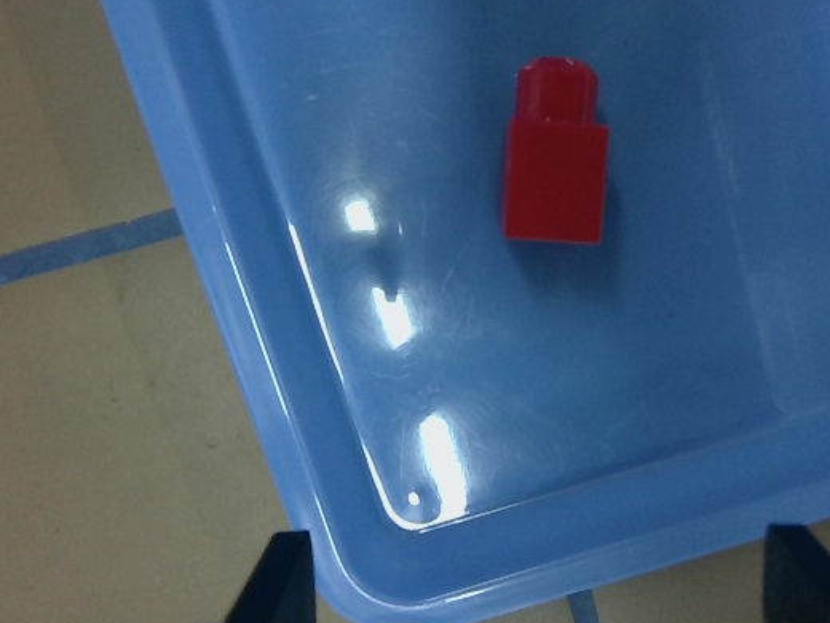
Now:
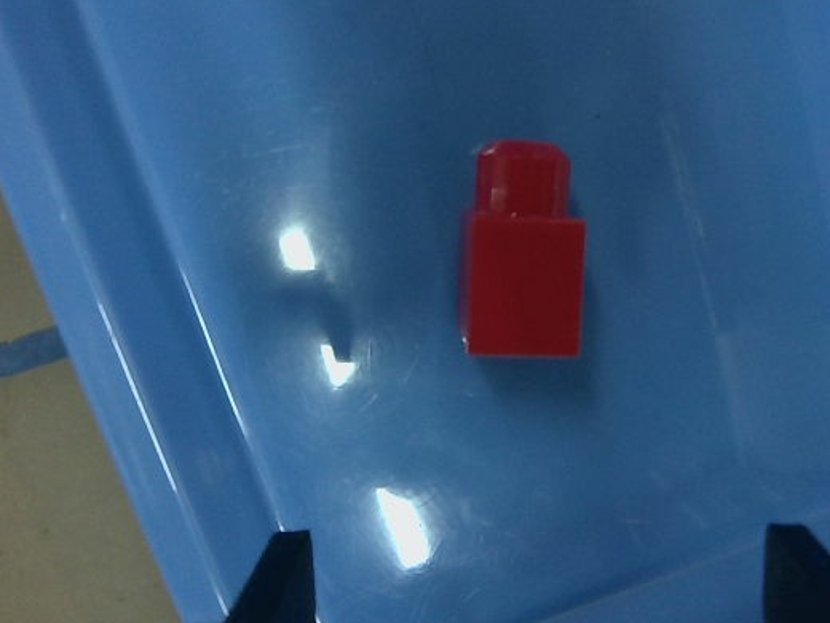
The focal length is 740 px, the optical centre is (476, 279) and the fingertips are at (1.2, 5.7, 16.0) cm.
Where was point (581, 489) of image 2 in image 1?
[605, 371]
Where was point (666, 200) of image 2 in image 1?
[688, 118]
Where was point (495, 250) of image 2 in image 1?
[530, 148]
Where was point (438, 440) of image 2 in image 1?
[481, 324]
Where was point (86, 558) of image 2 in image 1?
[184, 408]
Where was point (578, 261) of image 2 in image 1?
[602, 159]
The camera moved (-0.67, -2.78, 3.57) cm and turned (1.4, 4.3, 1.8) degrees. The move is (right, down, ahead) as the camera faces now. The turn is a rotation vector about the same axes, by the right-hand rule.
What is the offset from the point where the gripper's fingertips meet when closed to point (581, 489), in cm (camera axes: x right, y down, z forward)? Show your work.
In image 1: (605, 371)
Lens distortion: small
With the camera's turn undone = (605, 371) rotated by (-1.4, -4.3, -1.8) degrees = (552, 385)
Shift in y = 385 - 489 = -104 px
Pixels from centre = 385 - 279 = 106 px
Depth = (focal length * move down - pixels from centre * move ahead) / shift = (740 * (-2.78) - 106 * 3.57) / (-104) = (-2057.2 - 378.42) / (-104) = -2435.62 / (-104) = 23.4 cm
Right of the camera = (x - centre x) * depth / focal length = (581 - 476) * 23.4 / 740 = 3.3 cm
Down from the camera = (y - centre y) * depth / focal length = (489 - 279) * 23.4 / 740 = 6.6 cm
Offset = (right, down, depth) - fingertips = (3.3, 6.6, 23.4) - (1.2, 5.7, 16.0) = (2.1, 0.9, 7.4) cm
Is that point where the fingertips would close? no
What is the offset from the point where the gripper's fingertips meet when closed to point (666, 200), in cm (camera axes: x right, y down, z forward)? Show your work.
In image 1: (688, 118)
Lens distortion: small
With the camera's turn undone = (688, 118) rotated by (-1.4, -4.3, -1.8) degrees = (623, 134)
Shift in y = 134 - 200 = -66 px
Pixels from centre = 134 - 279 = -145 px
Depth = (focal length * move down - pixels from centre * move ahead) / shift = (740 * (-2.78) - (-145) * 3.57) / (-66) = (-2057.2 - (-517.65)) / (-66) = -1539.55 / (-66) = 23.3 cm
Right of the camera = (x - centre x) * depth / focal length = (666 - 476) * 23.3 / 740 = 6.0 cm
Down from the camera = (y - centre y) * depth / focal length = (200 - 279) * 23.3 / 740 = -2.5 cm
Offset = (right, down, depth) - fingertips = (6.0, -2.5, 23.3) - (1.2, 5.7, 16.0) = (4.8, -8.2, 7.3) cm
Is that point where the fingertips would close? no
